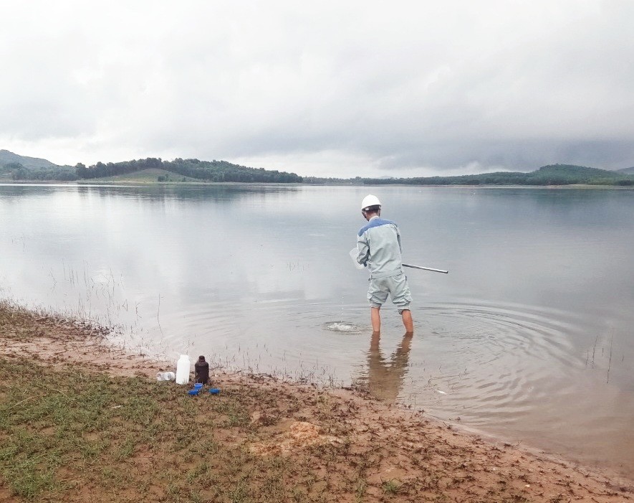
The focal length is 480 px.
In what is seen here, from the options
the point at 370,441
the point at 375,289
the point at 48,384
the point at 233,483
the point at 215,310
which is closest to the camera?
the point at 233,483

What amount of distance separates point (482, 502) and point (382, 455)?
1.05 m

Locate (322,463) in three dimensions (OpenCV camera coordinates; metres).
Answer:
(0.05, 2.03, 4.59)

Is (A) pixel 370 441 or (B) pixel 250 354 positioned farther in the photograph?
(B) pixel 250 354

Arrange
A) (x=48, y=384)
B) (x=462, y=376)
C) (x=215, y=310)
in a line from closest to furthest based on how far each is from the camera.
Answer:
(x=48, y=384) < (x=462, y=376) < (x=215, y=310)

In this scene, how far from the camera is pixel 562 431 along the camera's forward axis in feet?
19.9

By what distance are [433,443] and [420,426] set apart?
0.59 meters

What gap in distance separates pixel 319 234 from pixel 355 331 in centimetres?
2090

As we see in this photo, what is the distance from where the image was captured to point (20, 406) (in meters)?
5.36

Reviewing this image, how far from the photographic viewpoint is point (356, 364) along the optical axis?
8289 mm

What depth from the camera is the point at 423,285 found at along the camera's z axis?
48.5 feet

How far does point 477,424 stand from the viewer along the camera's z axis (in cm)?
619

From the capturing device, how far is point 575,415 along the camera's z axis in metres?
6.54

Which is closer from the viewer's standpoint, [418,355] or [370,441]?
[370,441]

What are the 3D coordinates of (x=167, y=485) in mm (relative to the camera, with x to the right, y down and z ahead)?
(-1292, 2016, 4133)

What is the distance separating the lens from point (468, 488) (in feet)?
14.3

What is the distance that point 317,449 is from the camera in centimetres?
486

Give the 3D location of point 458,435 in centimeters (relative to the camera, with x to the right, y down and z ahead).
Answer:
(170, 221, 574)

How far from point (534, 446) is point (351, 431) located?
87.9 inches

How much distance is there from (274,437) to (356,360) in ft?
11.7

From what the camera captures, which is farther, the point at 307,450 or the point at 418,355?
the point at 418,355

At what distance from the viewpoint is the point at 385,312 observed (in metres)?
11.4

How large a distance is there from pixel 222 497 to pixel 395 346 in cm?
563
